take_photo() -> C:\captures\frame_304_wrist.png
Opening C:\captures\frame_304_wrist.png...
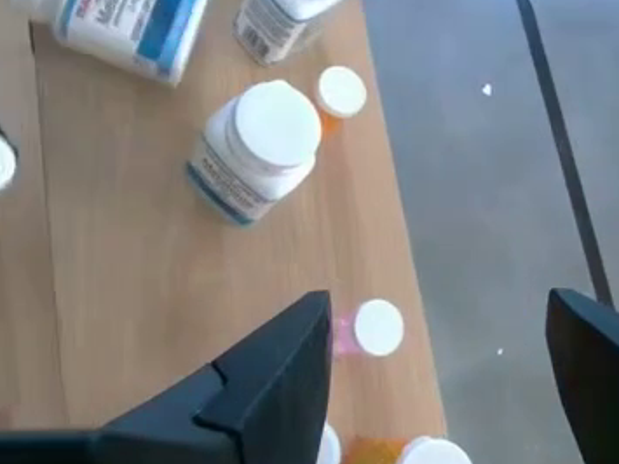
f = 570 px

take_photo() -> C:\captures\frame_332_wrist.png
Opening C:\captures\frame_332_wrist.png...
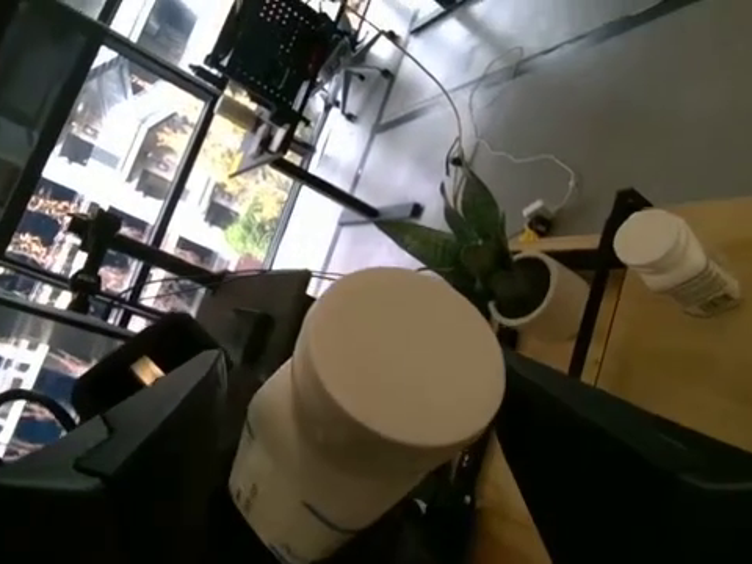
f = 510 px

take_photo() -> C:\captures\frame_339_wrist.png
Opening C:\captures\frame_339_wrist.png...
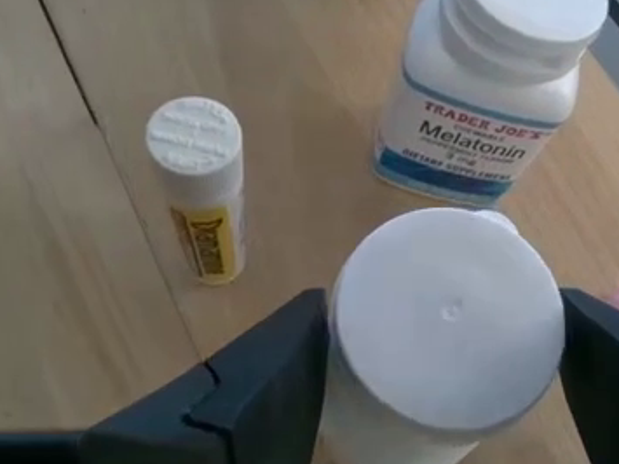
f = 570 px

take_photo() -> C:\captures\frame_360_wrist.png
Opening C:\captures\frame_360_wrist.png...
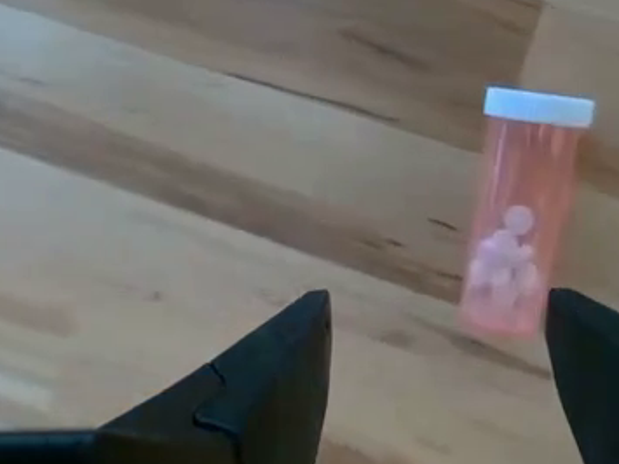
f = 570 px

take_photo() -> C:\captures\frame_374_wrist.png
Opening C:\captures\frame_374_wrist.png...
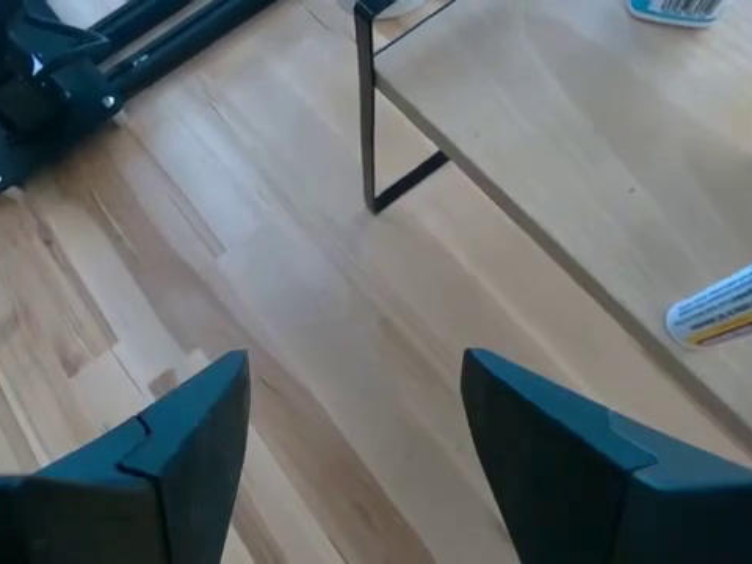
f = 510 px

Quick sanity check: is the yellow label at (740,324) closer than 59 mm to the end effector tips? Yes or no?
no

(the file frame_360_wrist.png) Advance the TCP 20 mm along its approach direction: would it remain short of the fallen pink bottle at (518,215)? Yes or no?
yes

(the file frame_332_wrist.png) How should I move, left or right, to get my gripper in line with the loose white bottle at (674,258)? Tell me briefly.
To center on the loose white bottle at (674,258), the arm must translate right.

